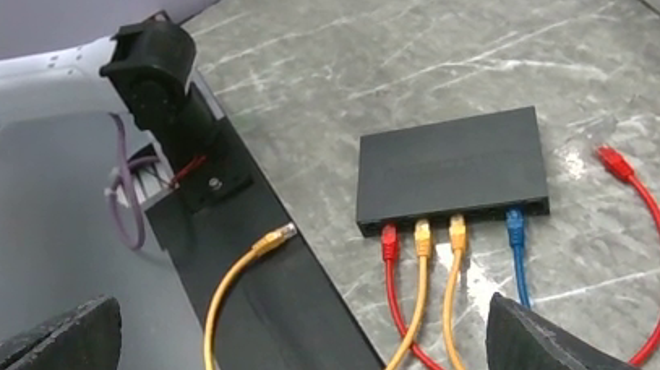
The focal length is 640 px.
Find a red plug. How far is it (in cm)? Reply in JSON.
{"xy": [613, 161], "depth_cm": 51.5}
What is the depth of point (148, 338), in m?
0.58
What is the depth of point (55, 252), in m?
0.69
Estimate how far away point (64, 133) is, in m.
0.81
